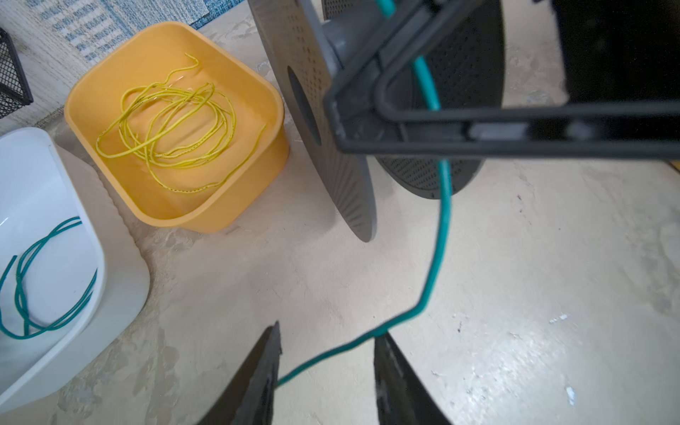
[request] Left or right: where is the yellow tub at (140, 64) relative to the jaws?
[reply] left
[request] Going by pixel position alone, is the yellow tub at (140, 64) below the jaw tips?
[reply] no
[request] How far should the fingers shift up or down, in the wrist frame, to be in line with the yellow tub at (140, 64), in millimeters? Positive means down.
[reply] -103
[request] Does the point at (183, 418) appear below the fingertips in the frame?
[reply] yes
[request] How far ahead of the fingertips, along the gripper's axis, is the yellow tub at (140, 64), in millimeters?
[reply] 293
